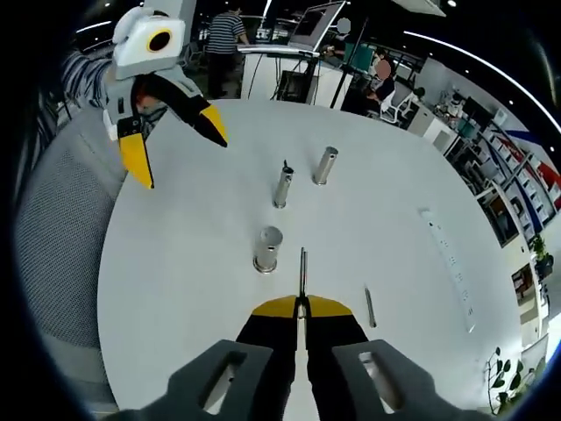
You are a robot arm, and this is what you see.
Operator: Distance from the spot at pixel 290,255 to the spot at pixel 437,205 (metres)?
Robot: 0.423m
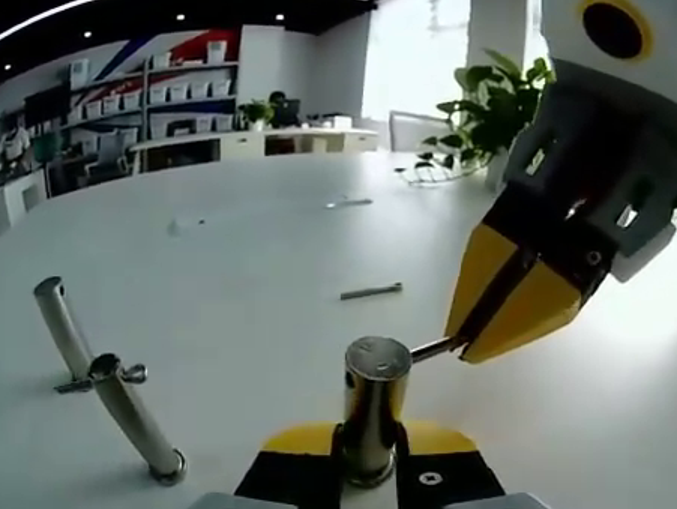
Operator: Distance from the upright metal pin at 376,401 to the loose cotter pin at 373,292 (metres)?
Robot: 0.160m
